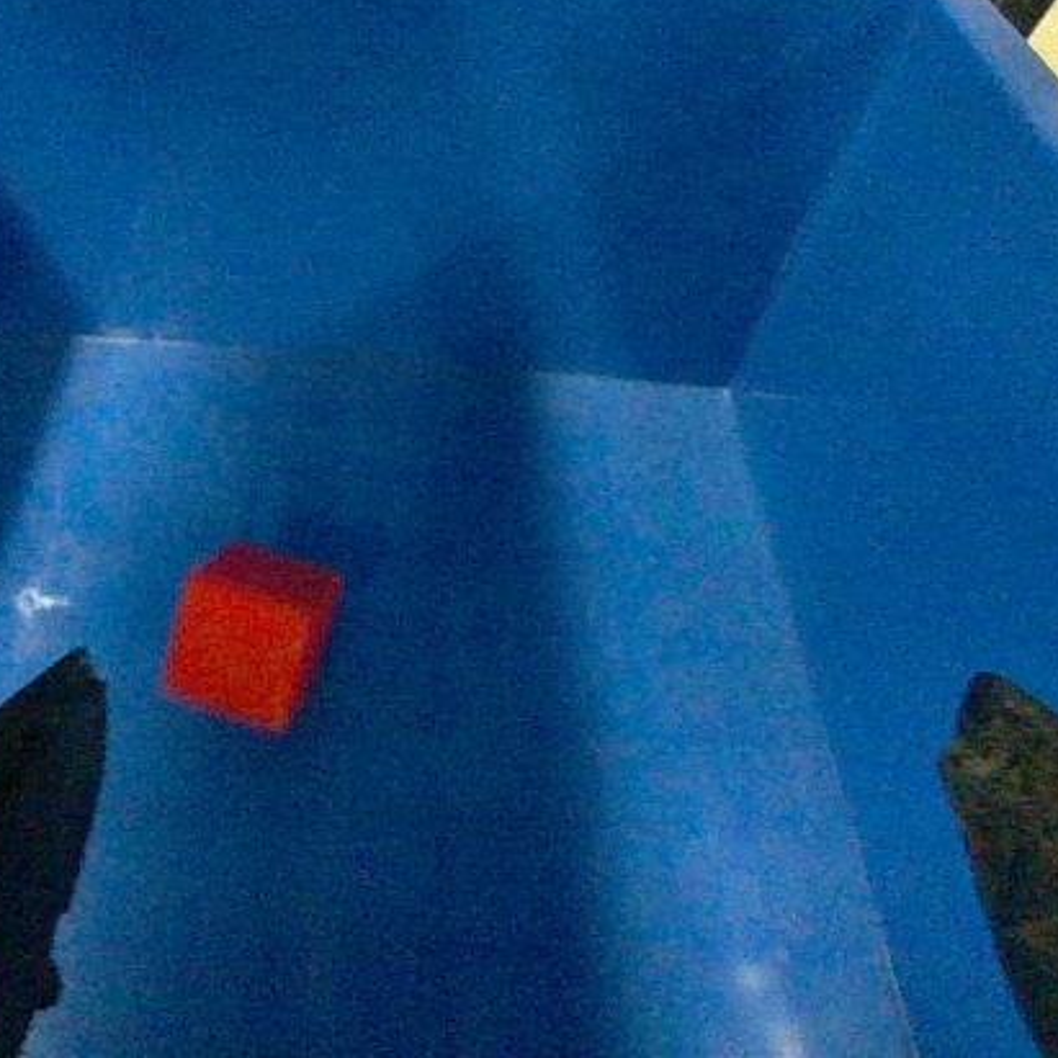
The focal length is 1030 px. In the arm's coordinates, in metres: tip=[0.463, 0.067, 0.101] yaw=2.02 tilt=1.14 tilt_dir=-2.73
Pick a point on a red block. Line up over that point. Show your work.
Red block: pixel (256, 608)
Spot straight below the gripper: (399, 988)
Offset right in the picture ≈ -0.044 m
Offset up in the picture ≈ 0.082 m
Picture right, in the arm's axes = (cos(yaw), sin(yaw)) = (cos(2.02), sin(2.02)) = (-0.434, 0.901)
Picture up, in the arm's axes = (-sin(yaw), cos(yaw)) = (-0.901, -0.434)
Move = offset right × picture right + offset up × picture up = -0.044 × (-0.434, 0.901) + 0.082 × (-0.901, -0.434) = (-0.055, -0.075) m
Target = tip + move = (0.463, 0.067) + (-0.055, -0.075) = (0.408, -0.008) m
Length of the move = √((-0.055)² + (-0.075)²) = 0.093 m
Lined up before the move (within 0.02 m)? 0.093 ≥ 0.02, so no
